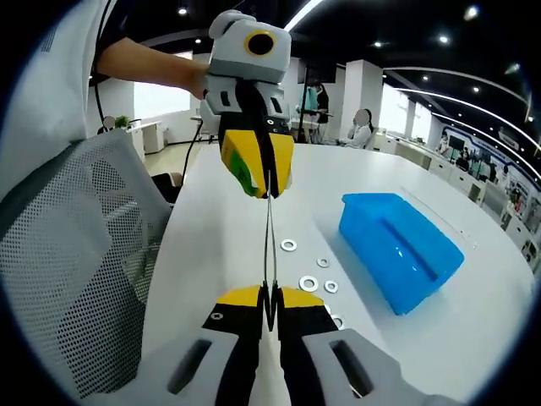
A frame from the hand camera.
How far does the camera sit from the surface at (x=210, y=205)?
0.279 m

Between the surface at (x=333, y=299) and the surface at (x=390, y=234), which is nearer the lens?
the surface at (x=333, y=299)

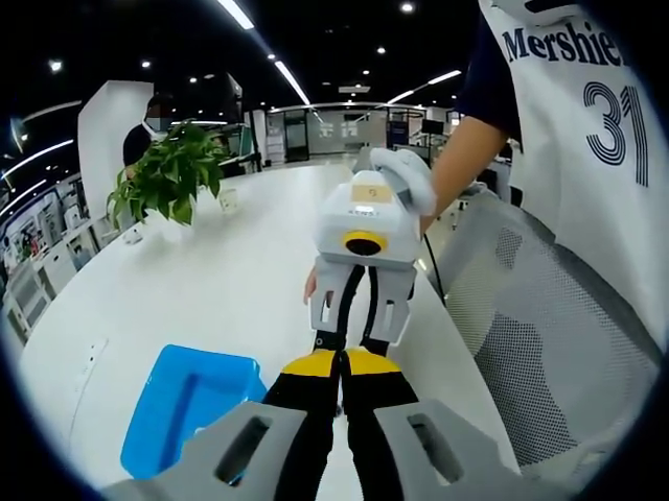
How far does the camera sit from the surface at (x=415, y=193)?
0.138 m

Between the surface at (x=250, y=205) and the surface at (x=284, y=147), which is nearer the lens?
the surface at (x=250, y=205)

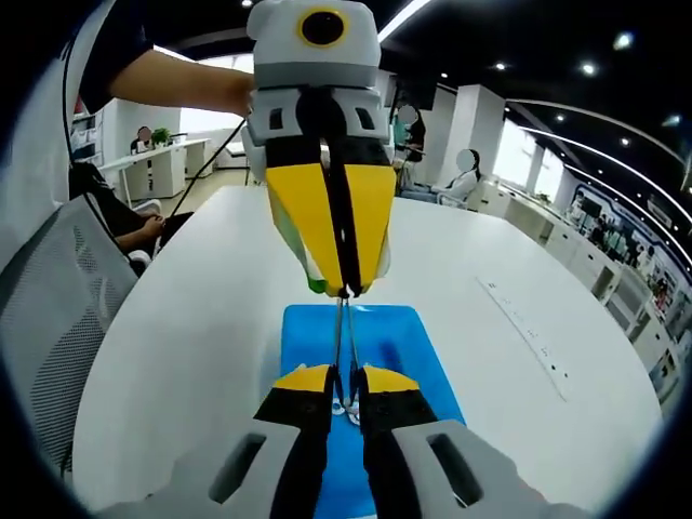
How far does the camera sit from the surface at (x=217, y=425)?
0.127 m

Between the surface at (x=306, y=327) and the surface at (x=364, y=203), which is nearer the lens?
the surface at (x=364, y=203)

